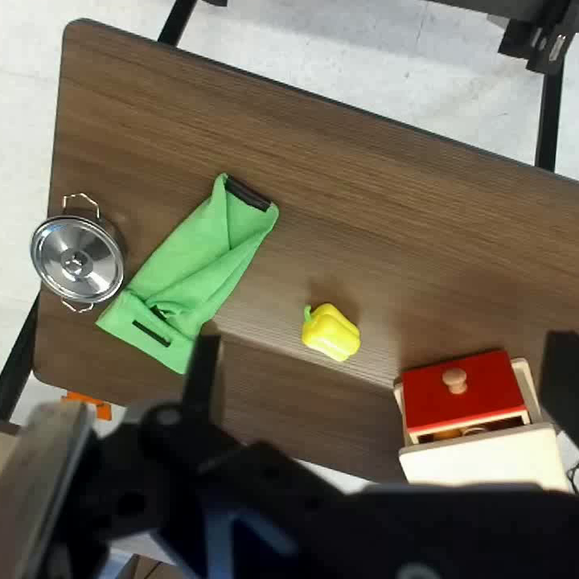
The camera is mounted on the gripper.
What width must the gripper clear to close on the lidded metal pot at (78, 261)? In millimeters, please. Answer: Maybe 100mm.
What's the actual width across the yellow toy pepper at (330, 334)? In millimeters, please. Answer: About 67mm across.
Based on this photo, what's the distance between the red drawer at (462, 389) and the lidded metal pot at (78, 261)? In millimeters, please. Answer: Roughly 422mm.
